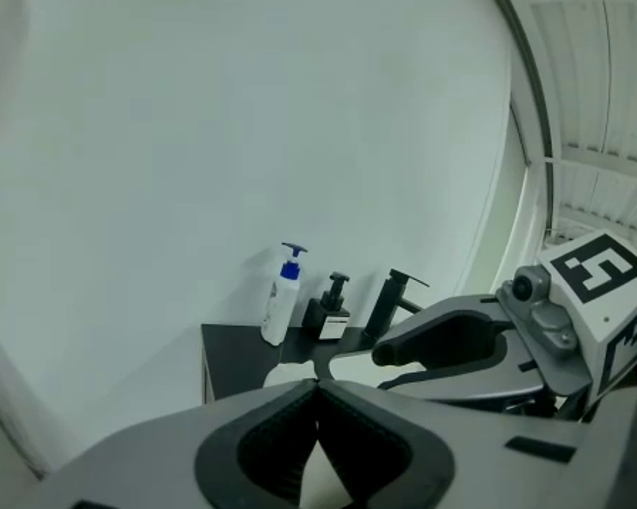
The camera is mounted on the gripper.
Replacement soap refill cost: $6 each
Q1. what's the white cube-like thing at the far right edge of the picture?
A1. It's a white block with black-and-white square fiducial markers on its faces.

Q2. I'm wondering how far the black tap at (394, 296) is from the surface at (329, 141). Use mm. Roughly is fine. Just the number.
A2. 368

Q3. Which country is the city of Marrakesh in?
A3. Marrakesh is in Morocco.

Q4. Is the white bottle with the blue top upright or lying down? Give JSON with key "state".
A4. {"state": "upright"}

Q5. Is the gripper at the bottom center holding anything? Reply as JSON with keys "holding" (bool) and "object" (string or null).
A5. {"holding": false, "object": null}

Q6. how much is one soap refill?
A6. One soap refill costs $6.

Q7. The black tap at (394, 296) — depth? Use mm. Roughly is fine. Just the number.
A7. 492

